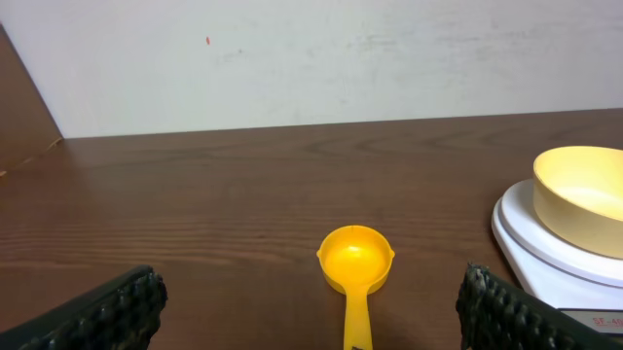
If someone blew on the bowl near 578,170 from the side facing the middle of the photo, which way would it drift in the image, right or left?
Right
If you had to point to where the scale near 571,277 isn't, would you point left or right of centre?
Left
